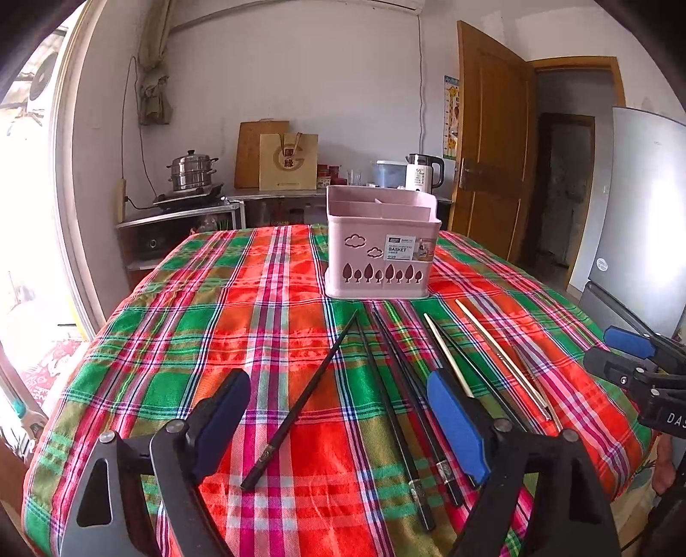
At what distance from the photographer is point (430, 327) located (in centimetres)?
29.7

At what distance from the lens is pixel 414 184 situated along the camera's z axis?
4.088 feet

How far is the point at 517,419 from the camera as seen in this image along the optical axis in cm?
17.7

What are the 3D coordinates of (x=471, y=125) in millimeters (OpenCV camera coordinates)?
(736, -977, 1103)

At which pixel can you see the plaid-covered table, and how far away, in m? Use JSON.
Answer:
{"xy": [215, 326], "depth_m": 0.277}

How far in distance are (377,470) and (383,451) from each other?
0.053 feet

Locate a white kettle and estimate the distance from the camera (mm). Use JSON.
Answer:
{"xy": [422, 171], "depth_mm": 1199}

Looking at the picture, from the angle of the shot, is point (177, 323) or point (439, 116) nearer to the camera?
point (177, 323)

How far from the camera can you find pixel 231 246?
52.3cm

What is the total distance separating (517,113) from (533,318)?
5.713ft

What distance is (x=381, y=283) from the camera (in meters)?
0.348

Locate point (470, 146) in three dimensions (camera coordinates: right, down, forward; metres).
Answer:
(0.738, -0.866, 1.167)

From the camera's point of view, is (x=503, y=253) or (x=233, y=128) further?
(x=503, y=253)

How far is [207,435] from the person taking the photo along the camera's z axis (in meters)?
0.068

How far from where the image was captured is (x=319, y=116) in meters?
1.354

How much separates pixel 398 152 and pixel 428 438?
70.19 inches

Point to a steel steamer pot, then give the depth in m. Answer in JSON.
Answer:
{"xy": [193, 171], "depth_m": 1.107}

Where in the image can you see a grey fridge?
[643,205]

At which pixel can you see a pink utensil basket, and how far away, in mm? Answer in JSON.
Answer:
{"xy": [382, 248], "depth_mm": 323}

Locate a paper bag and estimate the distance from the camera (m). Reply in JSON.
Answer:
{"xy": [288, 162], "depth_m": 1.236}

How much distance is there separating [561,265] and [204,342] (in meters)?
4.244

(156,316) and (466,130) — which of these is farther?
(466,130)

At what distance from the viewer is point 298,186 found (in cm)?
131.7
